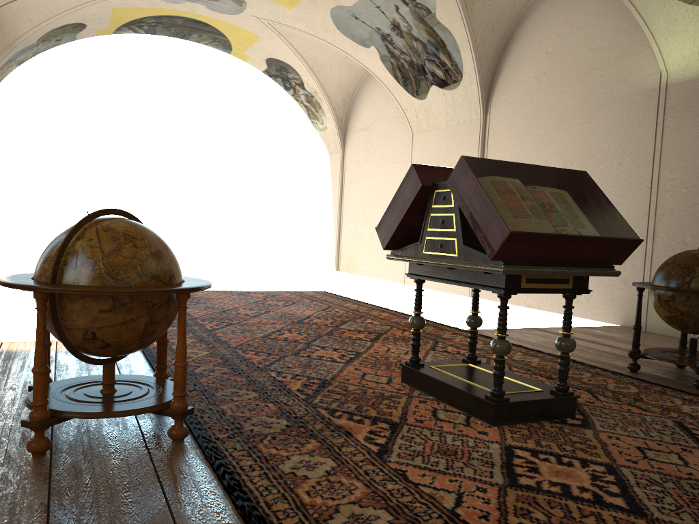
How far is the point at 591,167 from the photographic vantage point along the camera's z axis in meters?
11.2

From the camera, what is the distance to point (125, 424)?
4.08 meters

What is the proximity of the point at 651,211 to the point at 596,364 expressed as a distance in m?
4.22

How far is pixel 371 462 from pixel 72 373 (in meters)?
3.14

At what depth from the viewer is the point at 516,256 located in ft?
13.6

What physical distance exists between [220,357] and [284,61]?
50.6 ft

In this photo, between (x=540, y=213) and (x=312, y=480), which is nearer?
(x=312, y=480)

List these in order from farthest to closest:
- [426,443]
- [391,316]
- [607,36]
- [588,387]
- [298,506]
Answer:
[607,36]
[391,316]
[588,387]
[426,443]
[298,506]

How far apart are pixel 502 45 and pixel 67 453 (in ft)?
41.8

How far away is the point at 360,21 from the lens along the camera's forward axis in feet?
49.6

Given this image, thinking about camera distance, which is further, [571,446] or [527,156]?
[527,156]

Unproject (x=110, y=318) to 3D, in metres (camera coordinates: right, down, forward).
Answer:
(-1.40, 0.26, 3.56)

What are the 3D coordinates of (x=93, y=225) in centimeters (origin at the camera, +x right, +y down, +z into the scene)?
(-157, -30, 370)

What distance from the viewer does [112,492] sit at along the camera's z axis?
9.96 feet

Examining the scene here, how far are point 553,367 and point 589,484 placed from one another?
3298 mm

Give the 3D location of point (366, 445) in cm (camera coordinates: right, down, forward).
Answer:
(11, 109, 383)

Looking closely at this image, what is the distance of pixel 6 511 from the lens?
280 cm

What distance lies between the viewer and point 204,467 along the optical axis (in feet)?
11.2

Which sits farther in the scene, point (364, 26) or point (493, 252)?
point (364, 26)

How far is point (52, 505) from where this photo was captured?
287 cm

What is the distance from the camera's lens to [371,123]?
1933 centimetres

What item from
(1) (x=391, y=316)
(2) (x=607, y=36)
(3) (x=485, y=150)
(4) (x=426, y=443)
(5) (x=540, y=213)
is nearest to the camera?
(4) (x=426, y=443)

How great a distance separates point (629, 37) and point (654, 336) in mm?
5214
